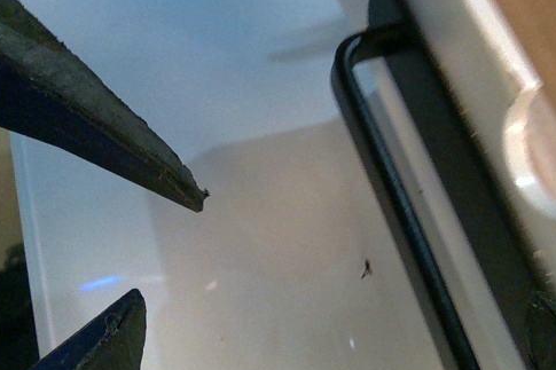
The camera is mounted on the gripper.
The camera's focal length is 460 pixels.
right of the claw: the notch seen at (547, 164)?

Yes.

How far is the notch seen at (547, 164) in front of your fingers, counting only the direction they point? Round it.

Approximately 11 cm.

